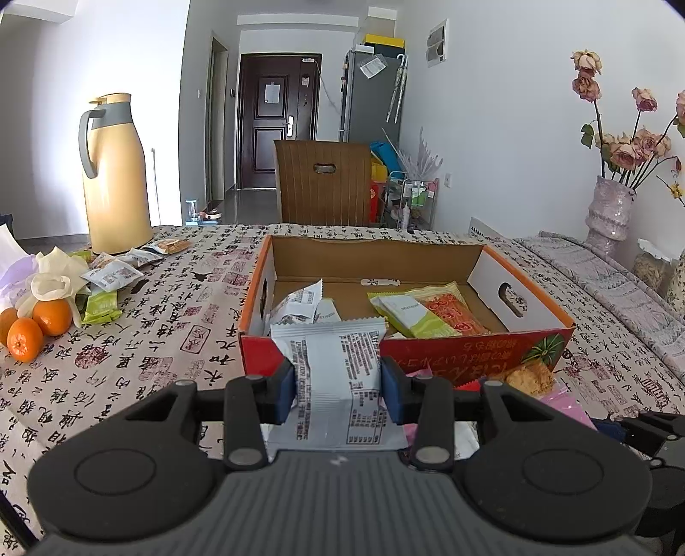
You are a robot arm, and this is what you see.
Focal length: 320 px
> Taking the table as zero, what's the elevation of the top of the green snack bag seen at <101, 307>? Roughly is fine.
Measured up from the table, the highest point of the green snack bag seen at <101, 307> is at 2 cm.
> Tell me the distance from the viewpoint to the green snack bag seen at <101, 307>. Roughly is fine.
From where the picture was taken, the green snack bag seen at <101, 307> is about 32 cm away.
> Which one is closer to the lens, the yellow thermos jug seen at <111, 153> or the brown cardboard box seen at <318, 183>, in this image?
Between the yellow thermos jug seen at <111, 153> and the brown cardboard box seen at <318, 183>, the one more in the foreground is the yellow thermos jug.
